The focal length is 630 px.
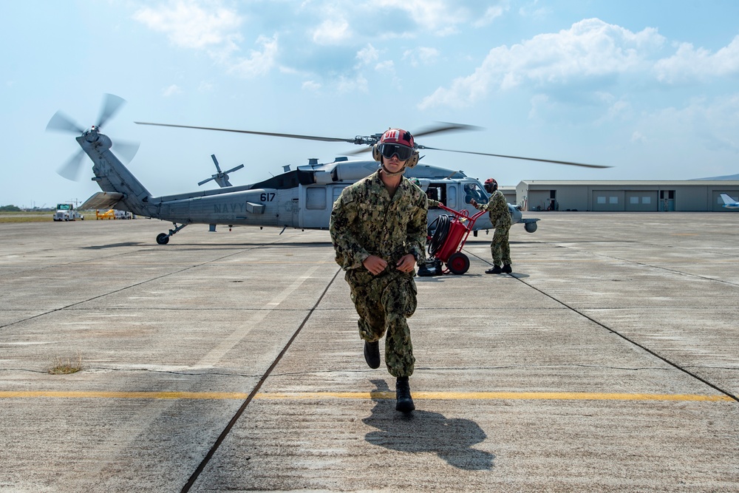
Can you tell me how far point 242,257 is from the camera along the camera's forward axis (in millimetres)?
16562

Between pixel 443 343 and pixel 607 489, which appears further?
pixel 443 343

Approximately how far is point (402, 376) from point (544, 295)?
5.55m

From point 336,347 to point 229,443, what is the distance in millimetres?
2456

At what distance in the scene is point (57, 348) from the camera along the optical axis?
6020mm

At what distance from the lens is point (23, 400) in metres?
4.39

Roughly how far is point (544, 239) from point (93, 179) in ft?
54.3

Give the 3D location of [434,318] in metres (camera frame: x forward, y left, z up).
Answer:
(7.49, -0.77, -0.85)

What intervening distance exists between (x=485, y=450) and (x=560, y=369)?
193 cm

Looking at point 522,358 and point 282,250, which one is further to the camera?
point 282,250

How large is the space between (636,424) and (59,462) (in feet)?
10.9

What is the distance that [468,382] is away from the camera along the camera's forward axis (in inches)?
190

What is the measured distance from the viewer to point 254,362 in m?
5.47

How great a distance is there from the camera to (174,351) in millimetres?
5914

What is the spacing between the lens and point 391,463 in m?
3.32

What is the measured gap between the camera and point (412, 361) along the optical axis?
421 cm

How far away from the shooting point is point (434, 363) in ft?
17.8

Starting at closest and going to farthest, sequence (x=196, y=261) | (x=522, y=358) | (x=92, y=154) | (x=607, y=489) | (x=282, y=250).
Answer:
(x=607, y=489), (x=522, y=358), (x=196, y=261), (x=282, y=250), (x=92, y=154)

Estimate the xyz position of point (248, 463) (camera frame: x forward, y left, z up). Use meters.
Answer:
(3.32, 0.63, -1.14)

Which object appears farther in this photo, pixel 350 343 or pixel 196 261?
pixel 196 261

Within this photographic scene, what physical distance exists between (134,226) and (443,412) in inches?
1717

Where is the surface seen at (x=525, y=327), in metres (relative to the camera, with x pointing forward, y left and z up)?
(6.87, -1.70, -0.88)

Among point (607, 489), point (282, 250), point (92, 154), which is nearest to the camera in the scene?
point (607, 489)
